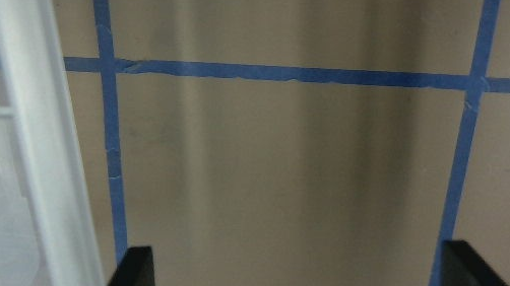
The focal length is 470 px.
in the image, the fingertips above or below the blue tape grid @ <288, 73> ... below
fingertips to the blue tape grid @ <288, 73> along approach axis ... 6 in
